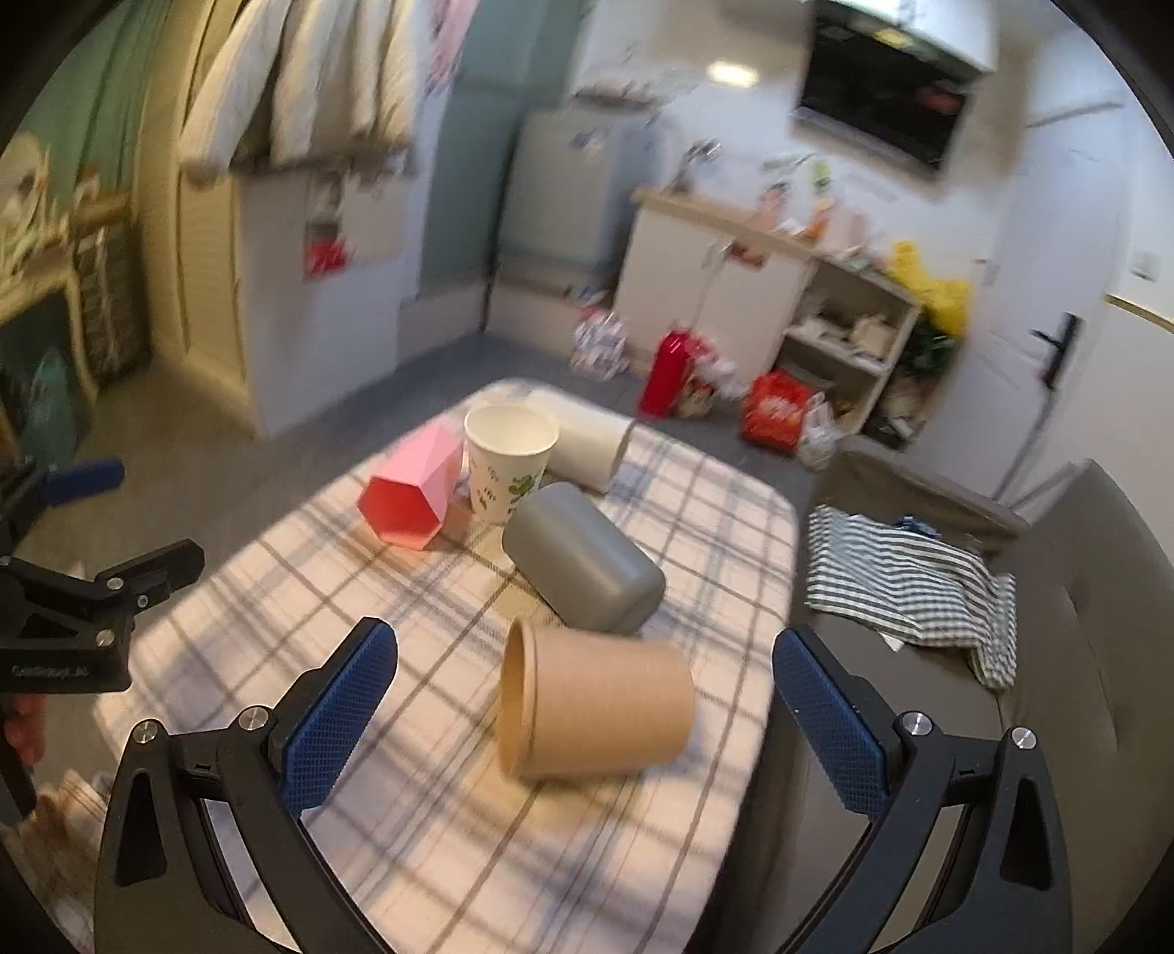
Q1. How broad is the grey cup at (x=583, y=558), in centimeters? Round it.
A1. About 7 centimeters

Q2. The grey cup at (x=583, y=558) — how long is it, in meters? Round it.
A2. About 0.11 meters

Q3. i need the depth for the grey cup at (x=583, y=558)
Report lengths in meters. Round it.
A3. About 0.28 meters

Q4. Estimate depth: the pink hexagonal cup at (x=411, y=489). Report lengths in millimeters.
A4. About 293 millimeters

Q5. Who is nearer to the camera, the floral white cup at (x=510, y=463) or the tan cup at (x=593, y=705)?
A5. The tan cup

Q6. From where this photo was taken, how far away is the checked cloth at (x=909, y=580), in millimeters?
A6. About 677 millimeters

